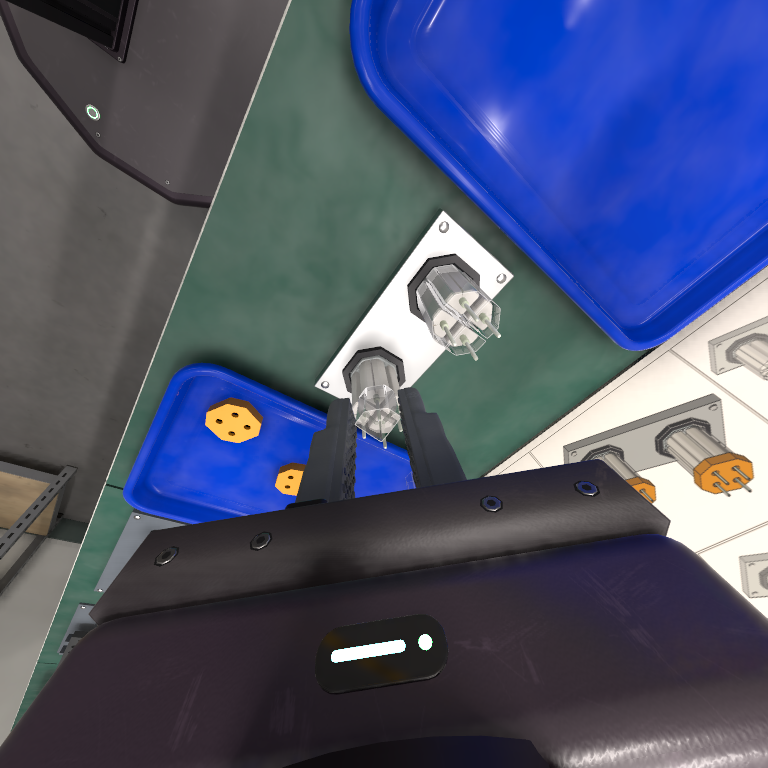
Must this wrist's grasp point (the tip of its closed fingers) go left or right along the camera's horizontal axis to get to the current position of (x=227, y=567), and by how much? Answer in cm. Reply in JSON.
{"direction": "left", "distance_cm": 2.8}

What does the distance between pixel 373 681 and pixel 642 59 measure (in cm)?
27.9

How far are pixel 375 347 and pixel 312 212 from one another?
0.326ft

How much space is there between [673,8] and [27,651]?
2300 mm

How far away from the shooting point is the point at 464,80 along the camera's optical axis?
16.3 cm

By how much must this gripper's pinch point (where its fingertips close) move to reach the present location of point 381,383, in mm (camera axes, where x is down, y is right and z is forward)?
(-14, 2, 48)

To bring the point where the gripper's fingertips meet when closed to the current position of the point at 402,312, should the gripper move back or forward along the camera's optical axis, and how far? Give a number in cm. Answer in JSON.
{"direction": "forward", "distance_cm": 6.5}

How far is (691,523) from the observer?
0.251 metres

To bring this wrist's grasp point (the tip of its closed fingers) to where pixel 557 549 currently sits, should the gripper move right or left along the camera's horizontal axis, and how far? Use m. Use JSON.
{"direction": "right", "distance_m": 0.035}

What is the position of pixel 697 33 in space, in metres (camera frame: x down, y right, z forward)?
(-0.180, 0.161, 0.160)

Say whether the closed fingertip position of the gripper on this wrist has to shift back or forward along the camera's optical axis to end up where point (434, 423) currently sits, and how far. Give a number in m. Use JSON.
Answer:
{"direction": "back", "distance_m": 0.040}

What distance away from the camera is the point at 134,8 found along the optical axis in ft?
1.567

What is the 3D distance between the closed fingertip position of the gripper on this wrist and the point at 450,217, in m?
0.129

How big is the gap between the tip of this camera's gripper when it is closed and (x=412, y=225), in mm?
126

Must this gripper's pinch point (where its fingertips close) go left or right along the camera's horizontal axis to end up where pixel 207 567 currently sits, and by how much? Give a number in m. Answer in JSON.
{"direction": "left", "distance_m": 0.032}

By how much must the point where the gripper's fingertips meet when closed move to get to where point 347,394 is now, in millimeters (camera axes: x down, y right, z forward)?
(-5, -27, 104)

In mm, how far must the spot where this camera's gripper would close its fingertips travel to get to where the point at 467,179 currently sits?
136

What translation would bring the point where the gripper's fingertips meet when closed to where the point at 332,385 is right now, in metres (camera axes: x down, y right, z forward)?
(-0.012, -0.039, 0.097)

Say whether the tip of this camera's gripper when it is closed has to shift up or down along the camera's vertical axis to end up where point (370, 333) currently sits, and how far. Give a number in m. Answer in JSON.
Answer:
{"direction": "up", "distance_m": 0.052}

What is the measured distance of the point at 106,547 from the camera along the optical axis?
0.387 m
